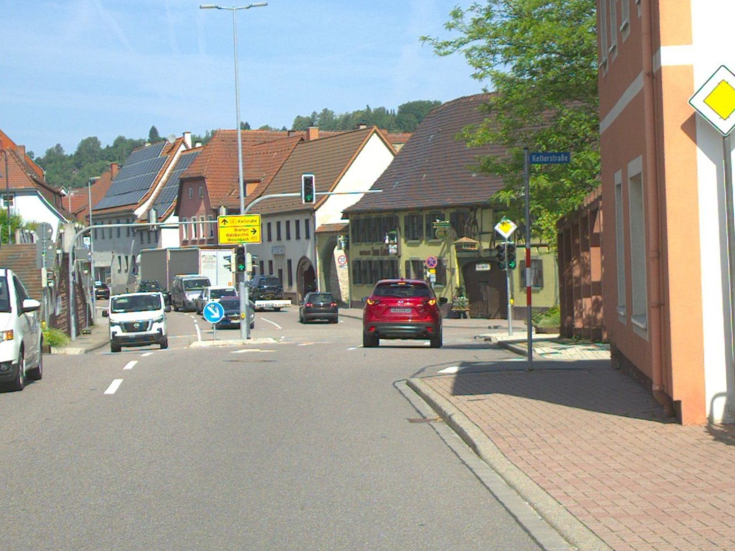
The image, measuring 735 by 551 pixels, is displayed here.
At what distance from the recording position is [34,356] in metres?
23.5

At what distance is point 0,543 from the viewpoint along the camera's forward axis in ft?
34.8

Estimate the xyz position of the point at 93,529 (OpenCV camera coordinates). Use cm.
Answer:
(-157, 145, 1108)

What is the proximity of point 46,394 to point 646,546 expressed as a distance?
14.2m

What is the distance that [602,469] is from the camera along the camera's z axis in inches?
555

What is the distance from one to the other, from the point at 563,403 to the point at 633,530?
862 cm

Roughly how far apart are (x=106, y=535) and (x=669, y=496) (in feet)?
12.1

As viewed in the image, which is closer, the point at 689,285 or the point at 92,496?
the point at 92,496

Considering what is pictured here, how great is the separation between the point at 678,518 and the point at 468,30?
32.1 m

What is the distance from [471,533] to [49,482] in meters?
3.64

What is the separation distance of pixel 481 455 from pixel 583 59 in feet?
87.4

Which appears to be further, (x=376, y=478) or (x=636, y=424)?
(x=636, y=424)

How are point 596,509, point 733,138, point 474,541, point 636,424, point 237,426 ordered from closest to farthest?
1. point 474,541
2. point 596,509
3. point 733,138
4. point 636,424
5. point 237,426

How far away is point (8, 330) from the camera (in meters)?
24.7

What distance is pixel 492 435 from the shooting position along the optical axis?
1681 cm

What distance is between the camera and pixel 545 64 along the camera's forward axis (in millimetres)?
39825

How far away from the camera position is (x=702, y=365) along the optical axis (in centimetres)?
1590

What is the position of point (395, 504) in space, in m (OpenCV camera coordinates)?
(0.18, 1.45, 12.32)

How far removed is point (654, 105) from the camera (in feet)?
61.0

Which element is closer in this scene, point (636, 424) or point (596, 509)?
point (596, 509)

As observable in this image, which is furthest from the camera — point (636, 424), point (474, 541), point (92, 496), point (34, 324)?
point (34, 324)

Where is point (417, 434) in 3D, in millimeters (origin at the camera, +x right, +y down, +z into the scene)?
(454, 1446, 17807)

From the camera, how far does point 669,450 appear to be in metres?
15.2
